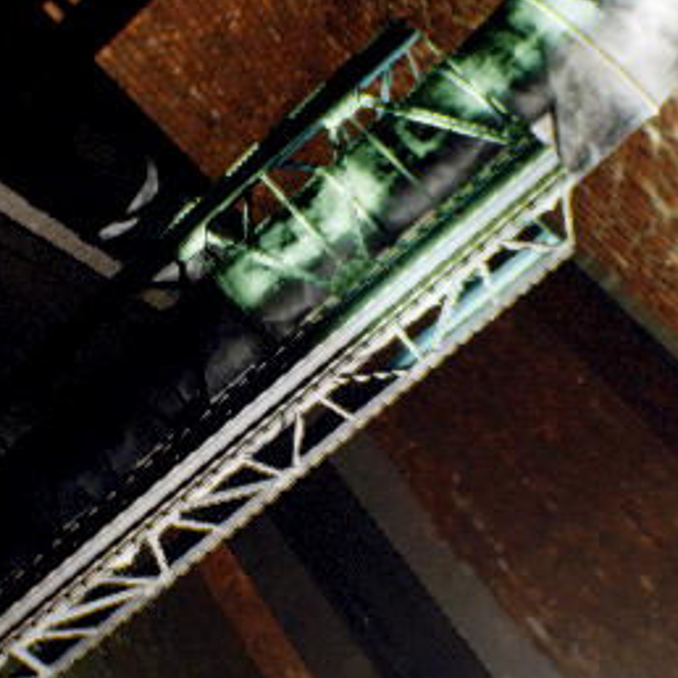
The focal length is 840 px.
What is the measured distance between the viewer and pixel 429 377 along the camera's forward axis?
1305 centimetres

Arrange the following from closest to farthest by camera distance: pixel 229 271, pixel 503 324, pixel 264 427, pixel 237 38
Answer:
pixel 264 427, pixel 229 271, pixel 237 38, pixel 503 324

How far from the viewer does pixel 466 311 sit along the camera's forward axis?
331cm

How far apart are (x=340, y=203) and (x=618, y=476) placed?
10163mm

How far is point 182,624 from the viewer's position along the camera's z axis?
422 inches

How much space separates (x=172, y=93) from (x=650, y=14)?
5922 millimetres

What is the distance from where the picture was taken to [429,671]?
11.2 metres

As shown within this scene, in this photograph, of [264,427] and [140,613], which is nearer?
[264,427]

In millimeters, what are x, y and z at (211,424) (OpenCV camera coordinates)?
(-417, 275, 2640)

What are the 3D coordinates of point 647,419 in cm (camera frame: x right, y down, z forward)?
(401, 110, 1191)

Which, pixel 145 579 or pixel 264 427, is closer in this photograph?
pixel 264 427

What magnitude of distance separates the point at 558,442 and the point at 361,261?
404 inches

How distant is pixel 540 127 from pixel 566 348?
10.2m

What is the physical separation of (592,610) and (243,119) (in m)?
7.83

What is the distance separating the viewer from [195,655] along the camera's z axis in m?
10.6

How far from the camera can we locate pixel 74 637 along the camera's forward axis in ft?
11.1

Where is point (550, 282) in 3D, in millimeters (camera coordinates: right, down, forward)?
(2715, -727, 11736)

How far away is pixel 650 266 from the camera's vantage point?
718 cm

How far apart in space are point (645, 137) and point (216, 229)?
2.93 m

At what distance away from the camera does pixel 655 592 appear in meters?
11.5

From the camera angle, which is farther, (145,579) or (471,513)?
(471,513)

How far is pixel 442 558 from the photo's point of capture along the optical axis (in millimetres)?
12285

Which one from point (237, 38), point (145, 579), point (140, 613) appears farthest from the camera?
point (140, 613)
